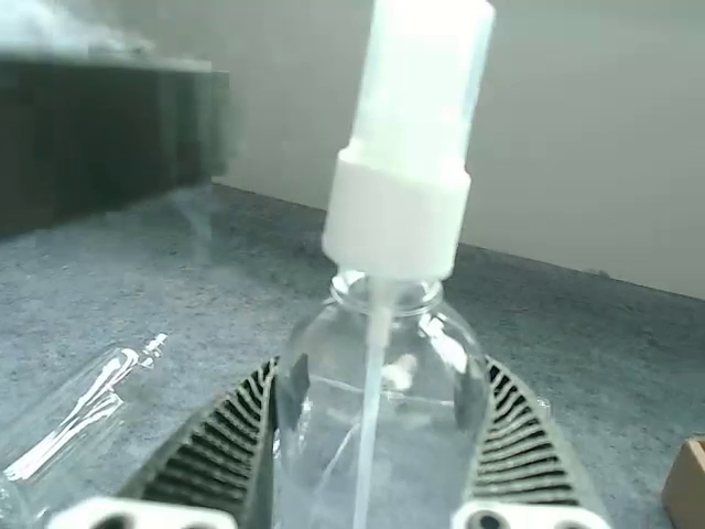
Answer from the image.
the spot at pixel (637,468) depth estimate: 0.263 m
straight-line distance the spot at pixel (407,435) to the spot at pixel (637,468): 0.232 m
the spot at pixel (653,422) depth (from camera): 0.293 m
